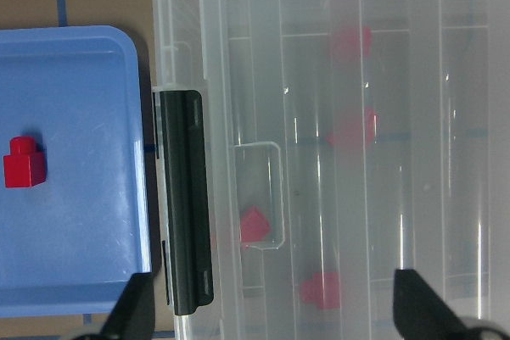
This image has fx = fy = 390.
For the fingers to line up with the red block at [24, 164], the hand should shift 25.7 centimetres to the left.
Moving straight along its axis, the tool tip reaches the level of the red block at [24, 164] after 28.4 centimetres.
